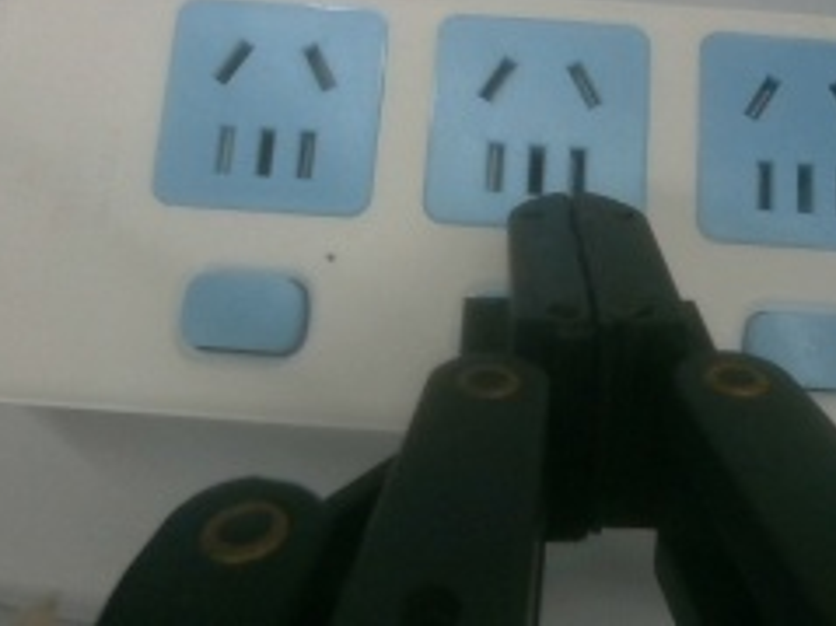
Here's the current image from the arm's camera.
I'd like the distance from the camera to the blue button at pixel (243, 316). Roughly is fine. The photo places the blue button at pixel (243, 316) at a depth of 4 in.
